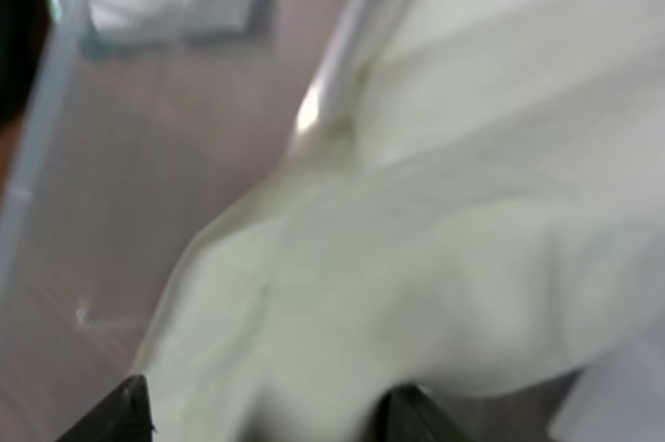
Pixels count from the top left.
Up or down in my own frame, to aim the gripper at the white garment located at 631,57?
Up.

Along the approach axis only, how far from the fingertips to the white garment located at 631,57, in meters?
0.11 meters.

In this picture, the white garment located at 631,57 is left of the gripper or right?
Right.

